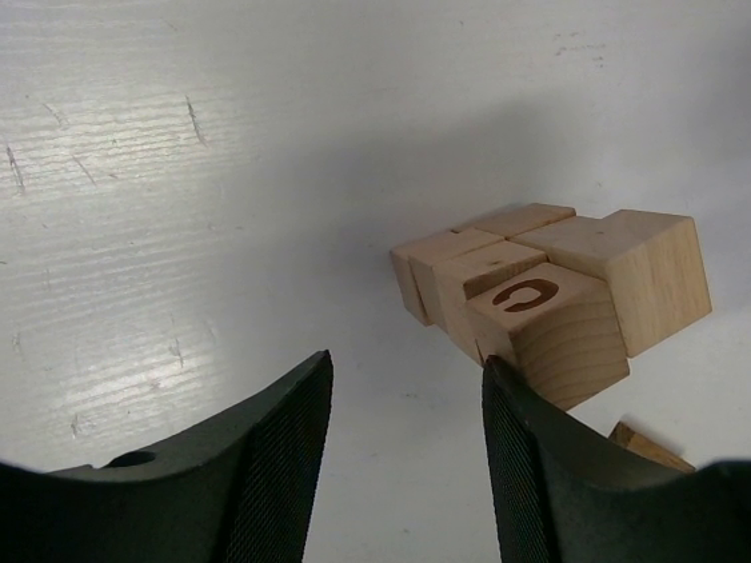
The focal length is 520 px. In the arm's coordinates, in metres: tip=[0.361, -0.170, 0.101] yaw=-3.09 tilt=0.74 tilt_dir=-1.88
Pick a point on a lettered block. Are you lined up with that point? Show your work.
Lettered block: pixel (470, 275)
Spot straight below the gripper: (349, 299)
Error right in the picture: about 0.022 m
Error up in the picture: about 0.023 m
Picture right, in the arm's axes = (cos(yaw), sin(yaw)) = (cos(-3.09), sin(-3.09)) = (-0.999, -0.052)
Picture up, in the arm's axes = (-sin(yaw), cos(yaw)) = (0.052, -0.999)
Move = error right * picture right + error up * picture up = 0.022 * (-0.999, -0.052) + 0.023 * (0.052, -0.999) = (-0.021, -0.024) m
Target = tip + move = (0.361, -0.170) + (-0.021, -0.024) = (0.340, -0.194) m
Distance to move = sqrt((-0.021)^2 + (-0.024)^2) = 0.032 m
Lined up (within 0.02 m)? 0.032 >= 0.02, so no
